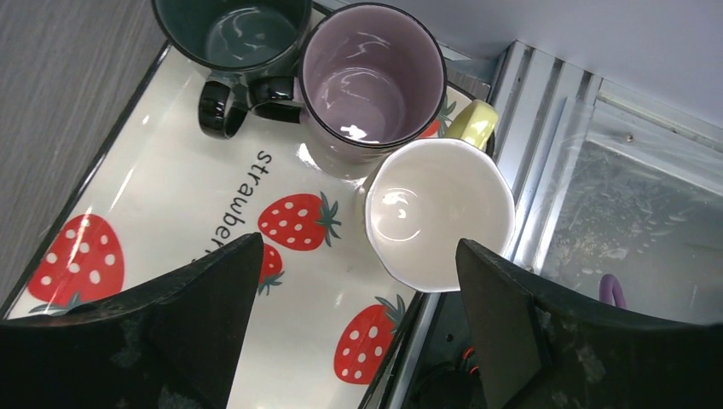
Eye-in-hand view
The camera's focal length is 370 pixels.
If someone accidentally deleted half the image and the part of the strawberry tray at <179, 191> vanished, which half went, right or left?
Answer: left
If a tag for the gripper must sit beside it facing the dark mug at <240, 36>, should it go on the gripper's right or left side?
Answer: left
